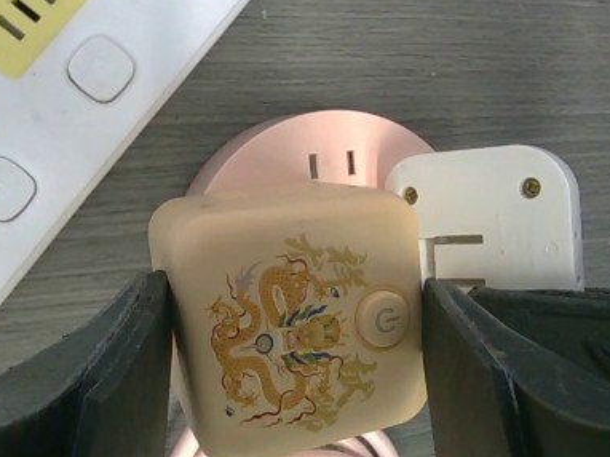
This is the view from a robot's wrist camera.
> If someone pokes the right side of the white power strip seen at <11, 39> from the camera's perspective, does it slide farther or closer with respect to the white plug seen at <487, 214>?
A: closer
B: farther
B
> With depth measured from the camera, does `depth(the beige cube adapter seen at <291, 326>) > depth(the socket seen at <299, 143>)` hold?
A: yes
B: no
B
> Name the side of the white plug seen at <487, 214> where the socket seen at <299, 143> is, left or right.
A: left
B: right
A
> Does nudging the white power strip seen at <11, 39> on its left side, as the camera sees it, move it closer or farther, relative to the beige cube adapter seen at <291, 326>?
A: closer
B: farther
A
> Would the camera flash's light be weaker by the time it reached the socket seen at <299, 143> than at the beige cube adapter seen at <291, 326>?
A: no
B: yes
B
